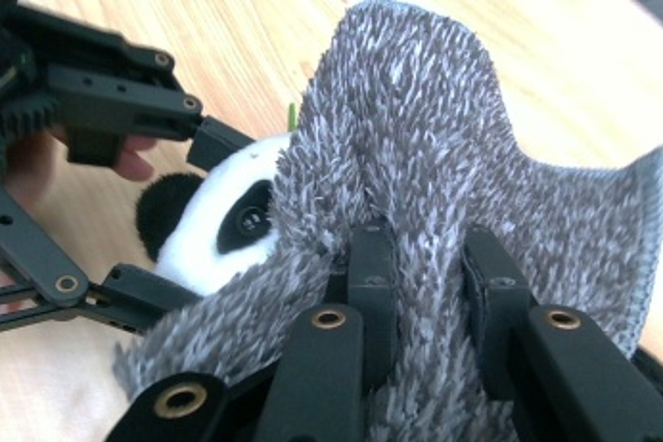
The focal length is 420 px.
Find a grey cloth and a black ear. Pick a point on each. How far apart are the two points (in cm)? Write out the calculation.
Grey cloth: at (403, 154), depth ~ 9.6 cm
Black ear: at (165, 196), depth ~ 16.7 cm
Difference across the image ~ 9.3 cm
Depth difference = 16.7 - 9.6 = 7.1 cm
Straight-line distance = sqrt(difference across the image**2 + depth difference**2) = sqrt(9.3**2 + 7.1**2) = 11.7 cm
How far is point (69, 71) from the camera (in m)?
0.146
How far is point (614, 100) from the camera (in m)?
0.277
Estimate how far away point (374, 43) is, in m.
0.113
